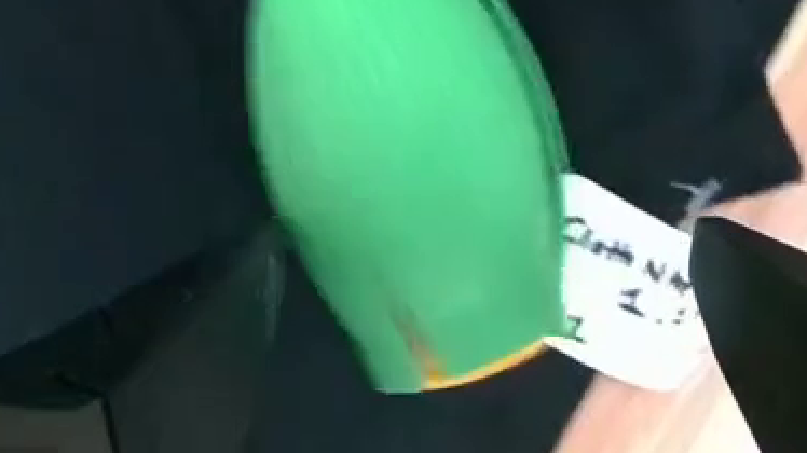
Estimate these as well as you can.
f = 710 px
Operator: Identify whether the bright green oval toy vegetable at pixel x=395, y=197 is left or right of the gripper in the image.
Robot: Left.
